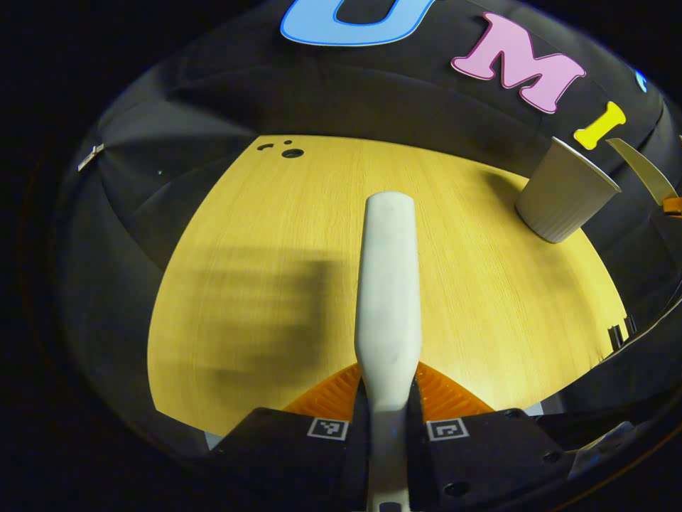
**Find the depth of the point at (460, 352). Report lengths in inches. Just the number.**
9.6

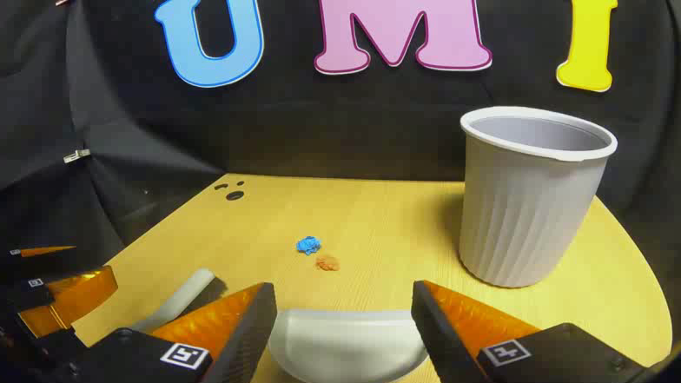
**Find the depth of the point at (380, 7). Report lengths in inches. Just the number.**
16.6

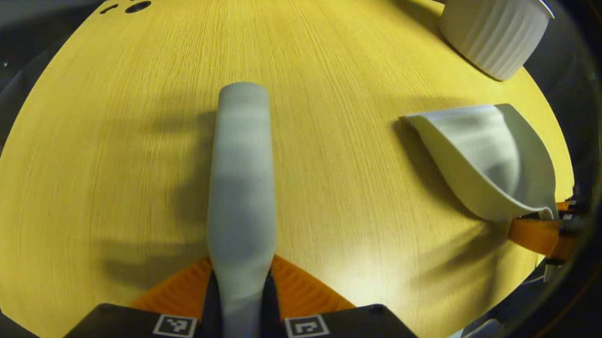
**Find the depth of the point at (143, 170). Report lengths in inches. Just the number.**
6.7

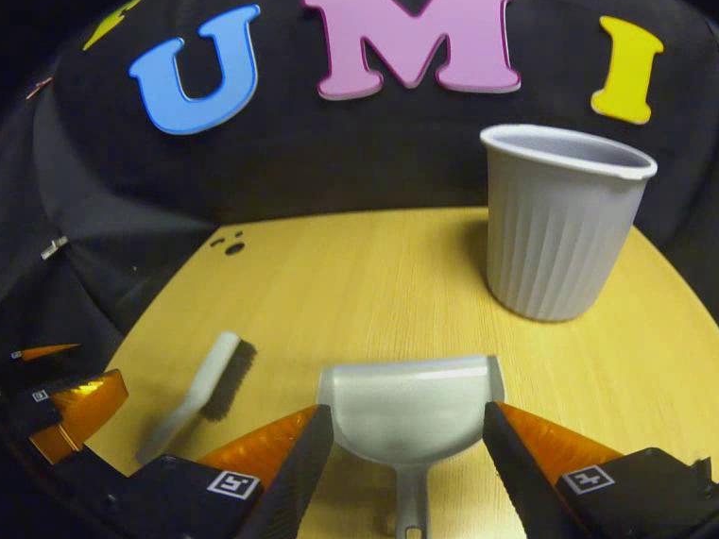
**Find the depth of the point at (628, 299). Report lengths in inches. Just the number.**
13.5

